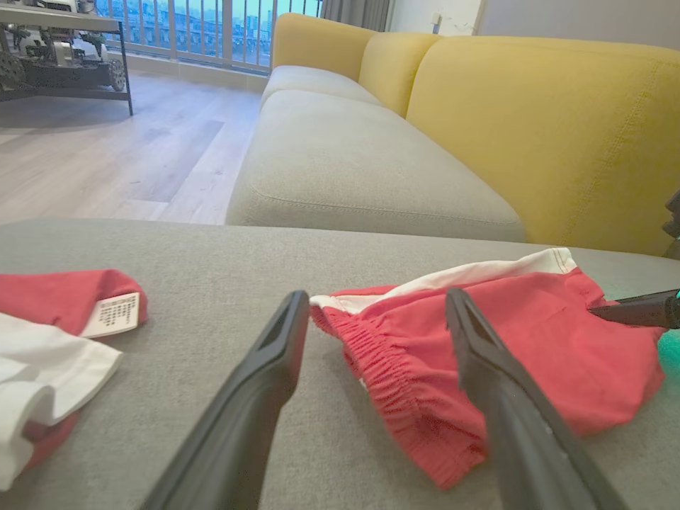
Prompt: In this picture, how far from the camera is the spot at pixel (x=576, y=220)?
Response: Estimated at 62.1 cm.

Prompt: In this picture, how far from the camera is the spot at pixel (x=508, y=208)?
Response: Estimated at 70.2 cm.

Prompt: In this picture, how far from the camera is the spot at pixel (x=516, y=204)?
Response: Estimated at 74.9 cm.

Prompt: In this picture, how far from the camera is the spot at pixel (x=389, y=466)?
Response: Estimated at 17.4 cm.

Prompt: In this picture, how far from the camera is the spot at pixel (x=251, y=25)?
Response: Estimated at 339.5 cm.

